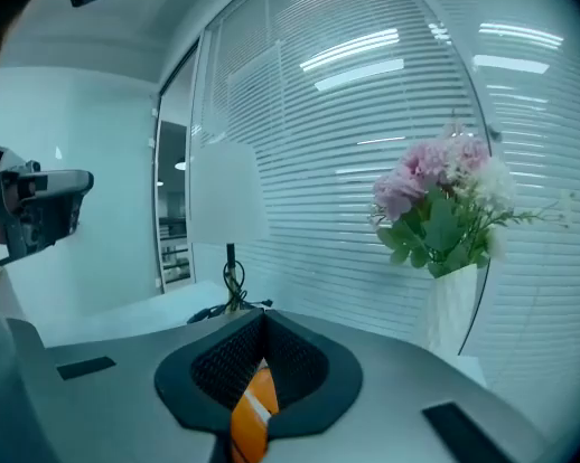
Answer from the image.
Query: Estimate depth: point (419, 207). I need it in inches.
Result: 6.4 in
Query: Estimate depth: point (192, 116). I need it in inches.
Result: 27.6 in
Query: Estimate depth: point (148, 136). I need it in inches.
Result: 43.6 in
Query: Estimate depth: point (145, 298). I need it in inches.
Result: 46.1 in
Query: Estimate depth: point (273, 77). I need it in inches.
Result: 18.1 in
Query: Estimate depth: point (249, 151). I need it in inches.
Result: 10.6 in
